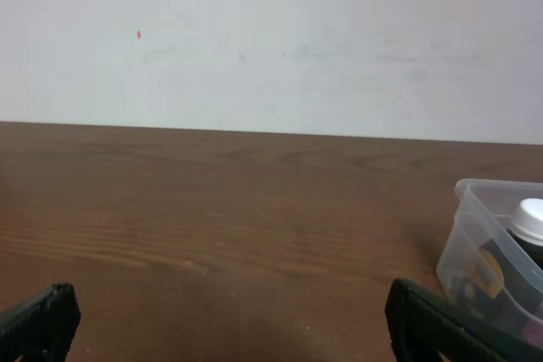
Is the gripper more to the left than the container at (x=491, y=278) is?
yes
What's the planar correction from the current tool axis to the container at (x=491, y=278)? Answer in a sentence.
The sideways and vertical offset from the gripper's axis to the container at (x=491, y=278) is 7.7 in right and 3.7 in down.
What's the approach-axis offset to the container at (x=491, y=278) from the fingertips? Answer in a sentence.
Along the tool axis, the container at (x=491, y=278) sits beyond the tool tip by 4.4 in.
